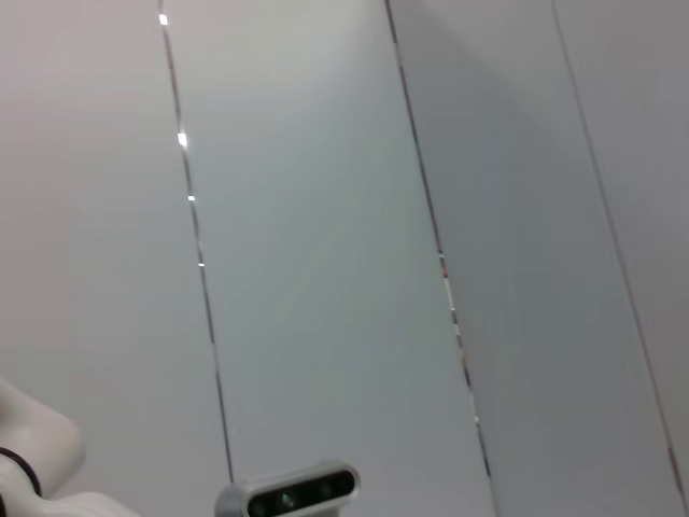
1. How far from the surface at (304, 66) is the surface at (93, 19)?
337 millimeters.
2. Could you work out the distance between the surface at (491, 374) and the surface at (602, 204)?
370 millimeters.
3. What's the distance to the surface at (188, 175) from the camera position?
1024 millimeters.
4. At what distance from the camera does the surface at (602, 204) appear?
759 millimeters.
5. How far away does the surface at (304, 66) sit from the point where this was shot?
1117 millimeters.
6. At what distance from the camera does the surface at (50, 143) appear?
968 millimeters.
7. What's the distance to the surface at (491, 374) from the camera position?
1028 millimeters.
